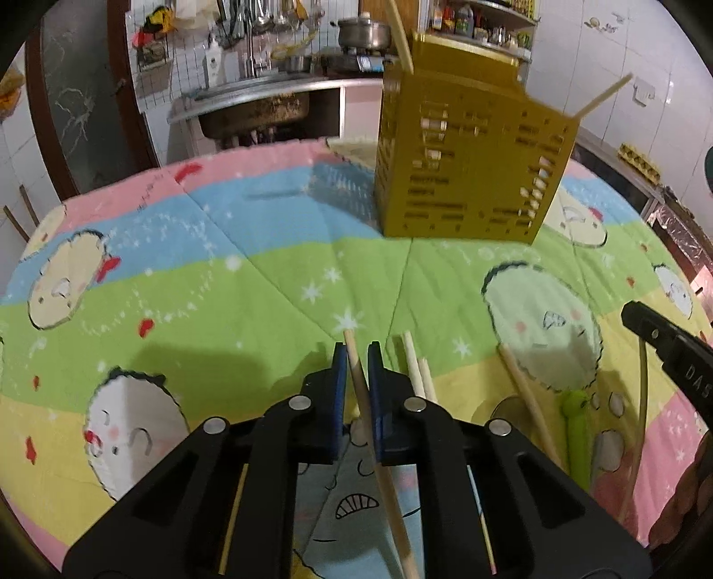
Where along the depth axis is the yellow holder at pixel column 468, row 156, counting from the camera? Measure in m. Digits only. 0.164
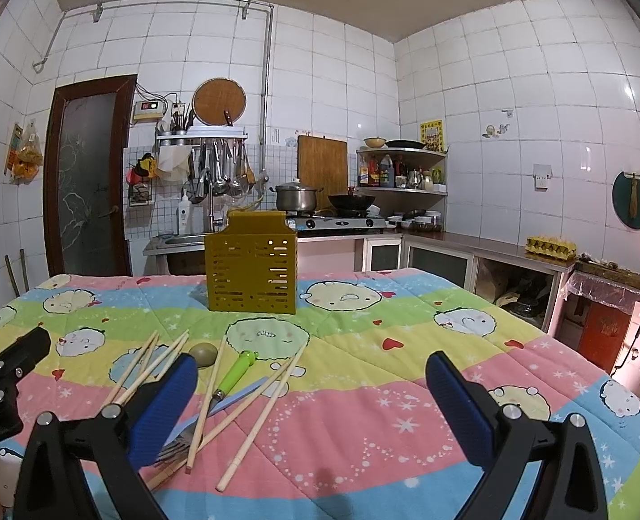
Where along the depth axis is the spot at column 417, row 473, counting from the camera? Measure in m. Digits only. 0.141
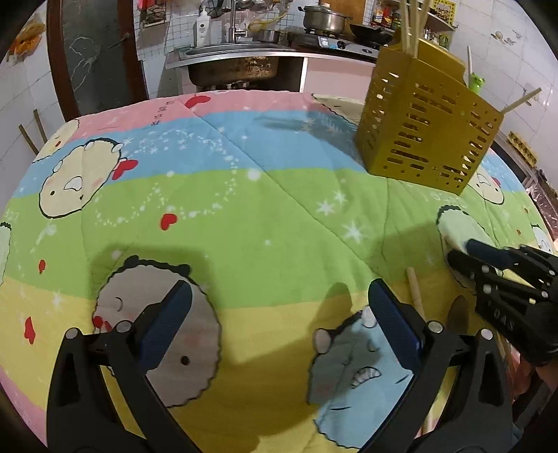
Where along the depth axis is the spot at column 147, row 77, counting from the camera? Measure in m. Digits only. 0.935
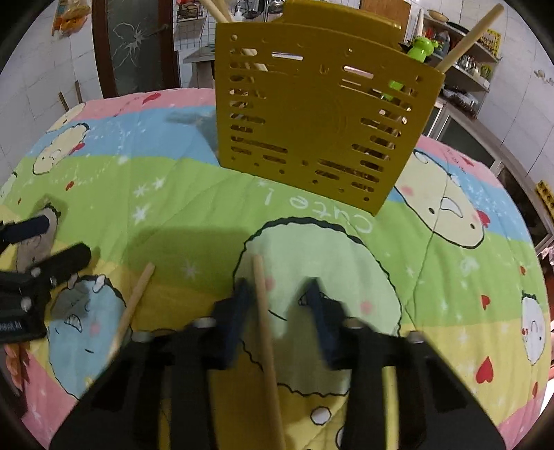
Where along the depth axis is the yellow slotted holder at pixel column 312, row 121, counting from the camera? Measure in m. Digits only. 0.132
